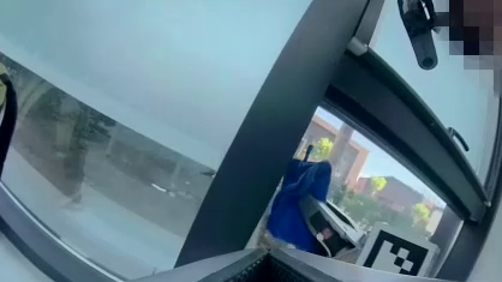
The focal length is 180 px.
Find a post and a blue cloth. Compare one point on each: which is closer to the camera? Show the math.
Post: at (296, 119), depth ≈ 22.4 cm
Blue cloth: at (299, 207), depth ≈ 25.7 cm
Depths: 22.4 < 25.7
Closer: post
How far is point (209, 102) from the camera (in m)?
0.301
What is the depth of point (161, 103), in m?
0.294
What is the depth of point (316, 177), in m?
0.254
